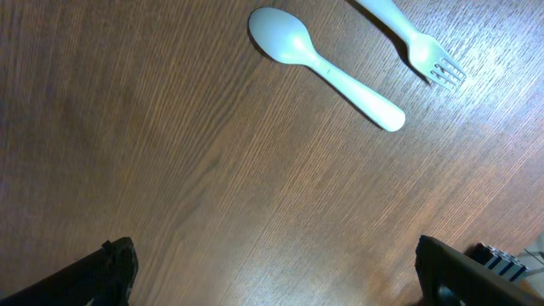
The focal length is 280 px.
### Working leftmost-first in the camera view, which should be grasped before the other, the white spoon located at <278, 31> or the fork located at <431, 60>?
the white spoon

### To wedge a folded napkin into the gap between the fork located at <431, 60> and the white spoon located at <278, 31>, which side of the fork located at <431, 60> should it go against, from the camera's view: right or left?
left

